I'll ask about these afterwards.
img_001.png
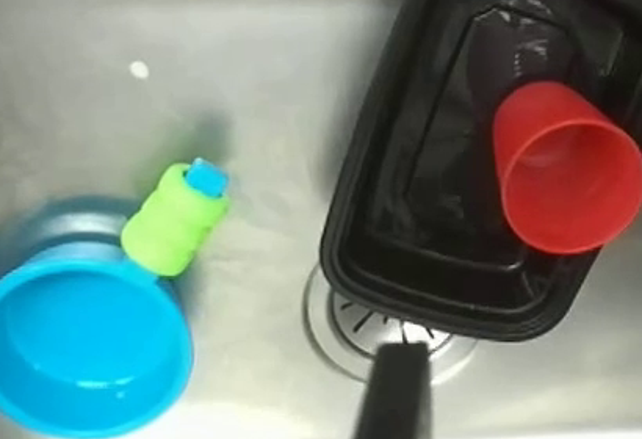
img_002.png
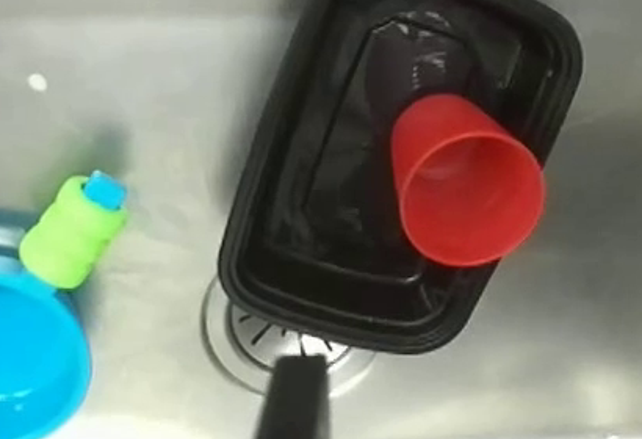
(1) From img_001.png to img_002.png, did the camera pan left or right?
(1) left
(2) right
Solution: 2
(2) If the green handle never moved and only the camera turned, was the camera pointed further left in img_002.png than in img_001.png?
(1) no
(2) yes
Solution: 1
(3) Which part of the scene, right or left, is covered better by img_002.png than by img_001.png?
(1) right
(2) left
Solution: 1
